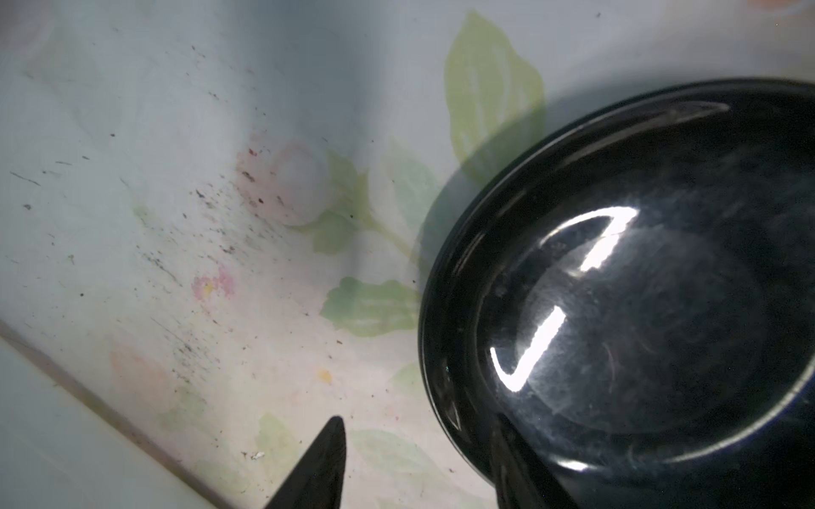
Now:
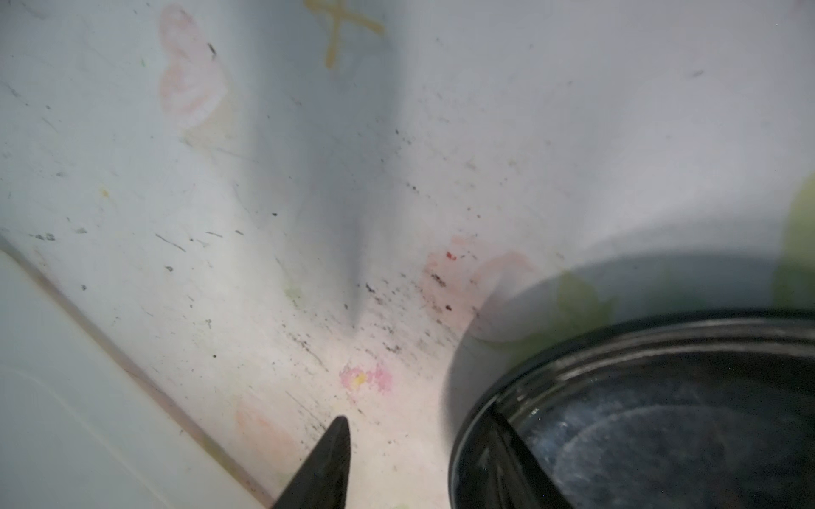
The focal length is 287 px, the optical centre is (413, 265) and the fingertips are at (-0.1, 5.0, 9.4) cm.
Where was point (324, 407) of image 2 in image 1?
[185, 326]
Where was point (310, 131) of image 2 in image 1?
[128, 53]
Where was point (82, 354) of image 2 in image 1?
out of view
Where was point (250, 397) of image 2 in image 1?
[120, 332]
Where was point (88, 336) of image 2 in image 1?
out of view
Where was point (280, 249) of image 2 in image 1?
[123, 169]
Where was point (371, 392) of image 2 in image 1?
[219, 299]
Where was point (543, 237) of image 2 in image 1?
[310, 125]
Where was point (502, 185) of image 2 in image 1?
[273, 84]
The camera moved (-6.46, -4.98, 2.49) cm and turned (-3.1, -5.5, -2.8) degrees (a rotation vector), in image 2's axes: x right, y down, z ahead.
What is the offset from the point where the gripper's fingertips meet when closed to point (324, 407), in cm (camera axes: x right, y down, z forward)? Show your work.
Same point in image 1: (185, 326)
Lens distortion: small
Corrected for the turn = (185, 326) rotated by (3.1, 5.5, 2.8) degrees = (226, 297)
Shift in y = 297 − 407 = -110 px
Pixels from centre = 297 − 265 = 32 px
Depth = (focal length × move down − pixels from centre × move ahead) / shift = (287 × (-4.98) − 32 × 2.49) / (-110) = (-1429.26 − 79.68) / (-110) = -1508.94 / (-110) = 13.7 cm
Right of the camera ≈ -4.3 cm
Down from the camera ≈ 6.3 cm
Offset = (right, down, depth) − fingertips = (-4.3, 6.3, 13.7) − (-0.1, 5.0, 9.4) = (-4.2, 1.3, 4.3) cm
Between the fingers? no
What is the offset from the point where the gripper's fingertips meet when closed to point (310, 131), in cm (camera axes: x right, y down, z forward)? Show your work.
Same point in image 1: (128, 53)
Lens distortion: small
Corrected for the turn = (128, 53) rotated by (3.1, 5.5, 2.8) degrees = (178, 35)
Shift in x = 178 − 310 = -132 px
Pixels from centre = 178 − 413 = -235 px
Depth = (focal length × move right − pixels from centre × move ahead) / shift = (287 × (-6.46) − (-235) × 2.49) / (-132) = (-1854.02 − (-585.15)) / (-132) = -1268.87 / (-132) = 9.6 cm
Right of the camera ≈ -3.5 cm
Down from the camera ≈ -4.2 cm
Offset = (right, down, depth) − fingertips = (-3.5, -4.2, 9.6) − (-0.1, 5.0, 9.4) = (-3.4, -9.2, 0.2) cm
Between the fingers? no
